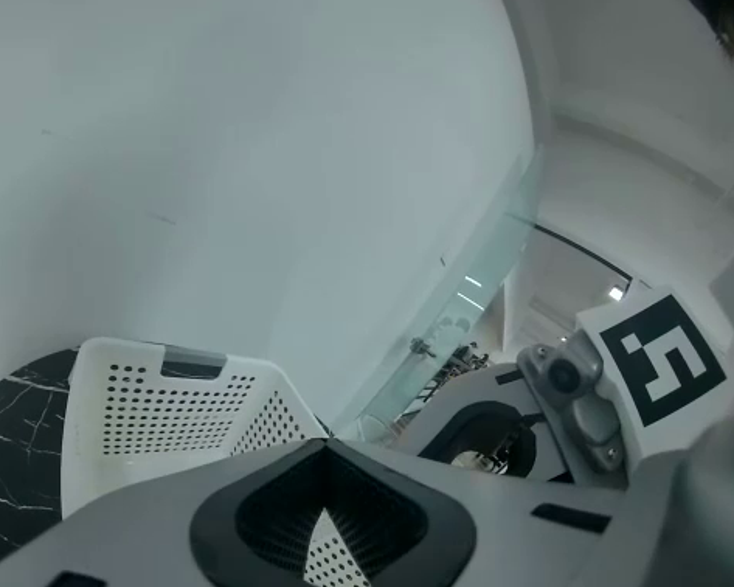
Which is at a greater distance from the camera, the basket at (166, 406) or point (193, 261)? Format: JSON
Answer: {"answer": "point (193, 261)"}
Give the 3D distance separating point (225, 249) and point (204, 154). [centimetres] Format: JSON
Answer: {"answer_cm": 20.1}
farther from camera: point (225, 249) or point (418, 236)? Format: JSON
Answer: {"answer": "point (418, 236)"}
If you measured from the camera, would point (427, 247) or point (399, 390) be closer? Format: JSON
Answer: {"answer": "point (427, 247)"}
